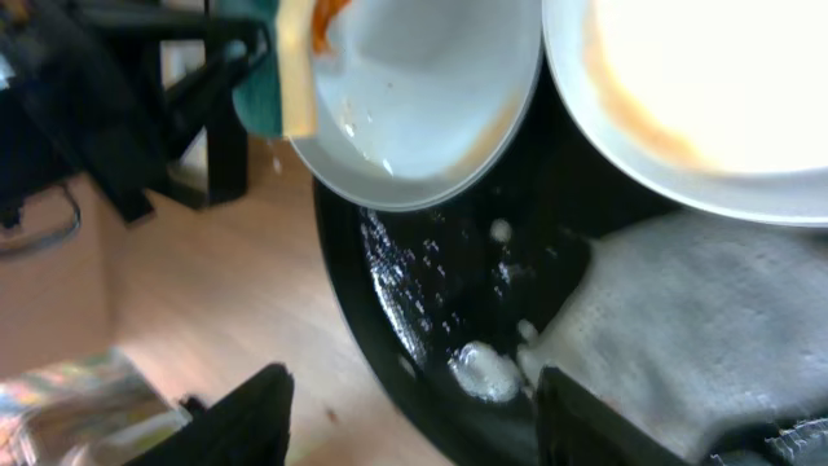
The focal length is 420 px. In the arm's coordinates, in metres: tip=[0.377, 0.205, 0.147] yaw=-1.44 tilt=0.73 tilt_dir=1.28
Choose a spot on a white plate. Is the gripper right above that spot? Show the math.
White plate: pixel (427, 79)
Where the gripper would land: (604, 266)
Gap right in the image ~ -0.105 m
Gap up in the image ~ 0.103 m
Image right, in the arm's axes = (cos(yaw), sin(yaw)) = (cos(-1.44), sin(-1.44)) = (0.130, -0.991)
Image up, in the arm's axes = (-sin(yaw), cos(yaw)) = (0.991, 0.130)
Move = gap right * image right + gap up * image up = -0.105 * (0.130, -0.991) + 0.103 * (0.991, 0.130) = (0.088, 0.117) m
Target = tip + move = (0.377, 0.205) + (0.088, 0.117) = (0.465, 0.322) m
Distance to move = sqrt(0.088**2 + 0.117**2) = 0.146 m
Lined up (within 0.02 m)? 0.146 >= 0.02, so no
